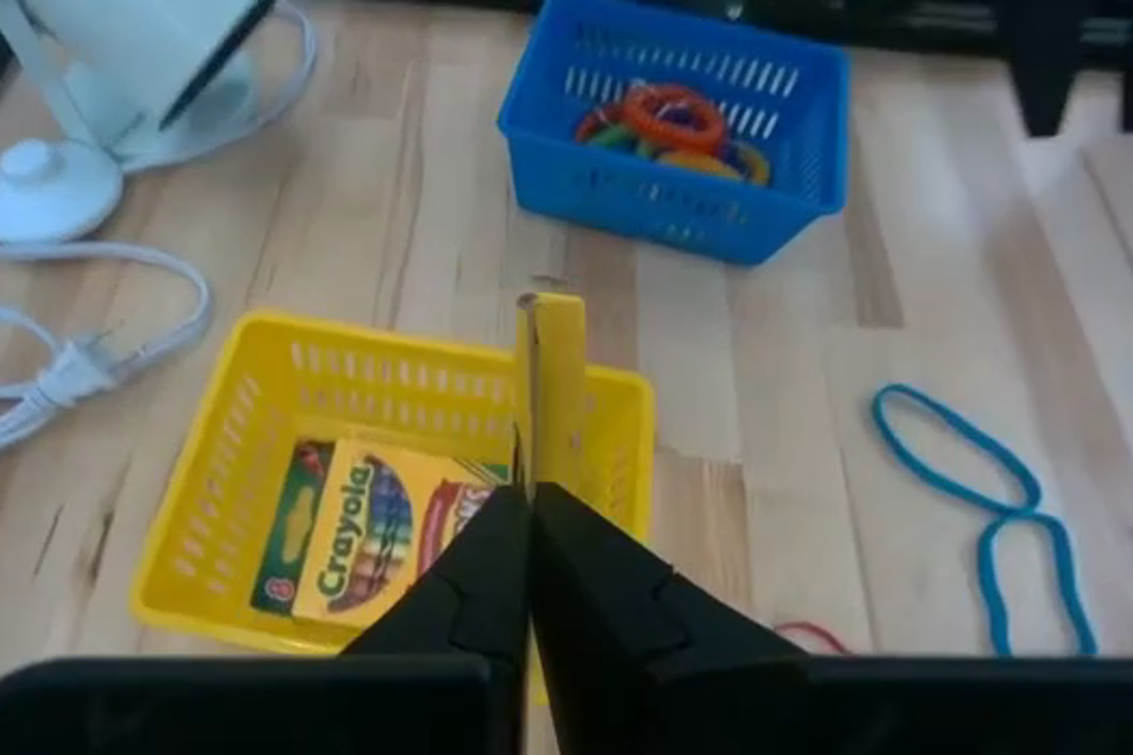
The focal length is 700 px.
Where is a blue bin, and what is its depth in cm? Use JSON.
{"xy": [605, 46], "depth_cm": 37.3}
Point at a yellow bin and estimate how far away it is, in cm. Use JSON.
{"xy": [319, 379], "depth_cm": 27.3}
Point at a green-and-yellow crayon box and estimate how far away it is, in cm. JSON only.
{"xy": [405, 495], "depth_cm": 26.9}
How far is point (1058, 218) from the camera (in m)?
0.374
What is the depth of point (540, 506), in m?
0.096
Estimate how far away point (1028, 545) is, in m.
0.285
